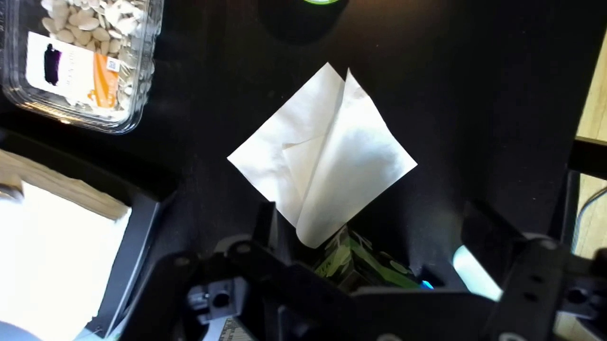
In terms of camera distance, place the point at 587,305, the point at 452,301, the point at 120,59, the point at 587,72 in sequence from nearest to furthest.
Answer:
the point at 452,301, the point at 587,305, the point at 120,59, the point at 587,72

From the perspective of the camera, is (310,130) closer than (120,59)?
No

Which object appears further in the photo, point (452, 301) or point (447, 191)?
point (447, 191)

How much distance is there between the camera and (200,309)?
0.11 metres

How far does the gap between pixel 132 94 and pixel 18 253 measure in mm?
237

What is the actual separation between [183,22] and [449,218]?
1.285ft

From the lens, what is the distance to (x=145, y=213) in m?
0.41

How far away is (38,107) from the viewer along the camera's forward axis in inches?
13.91

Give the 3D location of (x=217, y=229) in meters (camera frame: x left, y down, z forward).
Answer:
(0.115, 0.074, 0.454)

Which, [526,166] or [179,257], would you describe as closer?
[179,257]

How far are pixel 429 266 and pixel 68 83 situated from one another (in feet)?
1.52

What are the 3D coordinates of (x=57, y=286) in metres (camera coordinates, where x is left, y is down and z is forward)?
(0.295, 0.135, 0.414)

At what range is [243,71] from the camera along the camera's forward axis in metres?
0.40

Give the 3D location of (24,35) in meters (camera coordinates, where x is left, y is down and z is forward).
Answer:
(0.272, -0.133, 0.337)

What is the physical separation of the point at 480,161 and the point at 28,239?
1.735 ft

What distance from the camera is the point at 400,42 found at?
38.5 centimetres

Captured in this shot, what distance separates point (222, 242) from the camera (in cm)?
45.7

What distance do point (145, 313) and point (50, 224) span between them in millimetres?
384

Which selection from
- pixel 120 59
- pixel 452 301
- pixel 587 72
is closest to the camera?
pixel 452 301

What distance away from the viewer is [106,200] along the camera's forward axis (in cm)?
40.2

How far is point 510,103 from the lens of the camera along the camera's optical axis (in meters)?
0.40

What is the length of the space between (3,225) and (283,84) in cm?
34.8

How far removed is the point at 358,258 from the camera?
370 mm
